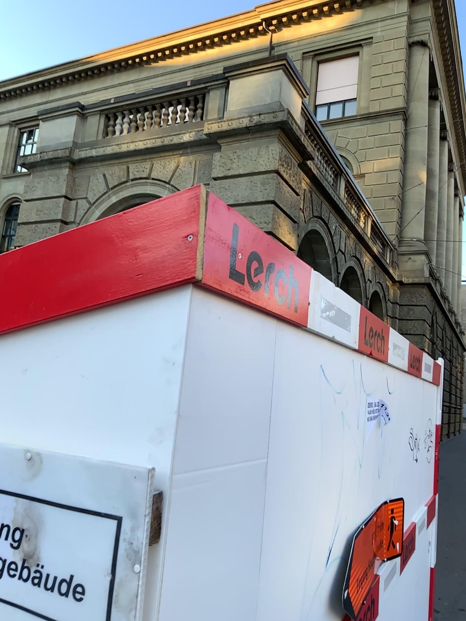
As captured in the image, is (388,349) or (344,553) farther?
(388,349)

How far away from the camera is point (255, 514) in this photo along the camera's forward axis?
1015 mm

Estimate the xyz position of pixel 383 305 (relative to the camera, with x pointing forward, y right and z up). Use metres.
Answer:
(1.90, 0.56, -0.01)

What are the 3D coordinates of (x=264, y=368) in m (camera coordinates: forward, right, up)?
(1.06, 0.07, -0.13)

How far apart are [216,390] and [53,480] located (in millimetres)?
287

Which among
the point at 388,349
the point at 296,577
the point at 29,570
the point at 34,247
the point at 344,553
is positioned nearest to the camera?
the point at 29,570

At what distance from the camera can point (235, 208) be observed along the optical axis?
159cm

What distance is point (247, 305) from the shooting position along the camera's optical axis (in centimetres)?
97

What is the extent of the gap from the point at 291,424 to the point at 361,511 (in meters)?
0.83

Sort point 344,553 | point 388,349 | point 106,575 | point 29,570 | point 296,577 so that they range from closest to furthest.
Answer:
1. point 106,575
2. point 29,570
3. point 296,577
4. point 344,553
5. point 388,349

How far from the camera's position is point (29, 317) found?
35.9 inches

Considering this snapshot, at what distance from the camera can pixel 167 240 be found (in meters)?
0.80

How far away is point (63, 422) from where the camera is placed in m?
0.85

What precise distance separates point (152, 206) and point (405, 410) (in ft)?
6.67

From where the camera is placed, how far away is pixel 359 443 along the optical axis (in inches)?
69.0

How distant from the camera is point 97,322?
86 cm

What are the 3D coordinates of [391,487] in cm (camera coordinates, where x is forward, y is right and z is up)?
(231, 71, -82)

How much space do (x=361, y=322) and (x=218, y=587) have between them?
106cm

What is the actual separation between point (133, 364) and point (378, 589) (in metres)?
2.46

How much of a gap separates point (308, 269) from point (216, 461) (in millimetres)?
559

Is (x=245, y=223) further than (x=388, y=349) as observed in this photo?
No

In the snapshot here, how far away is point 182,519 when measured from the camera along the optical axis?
2.57ft

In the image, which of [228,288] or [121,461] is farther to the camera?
[228,288]
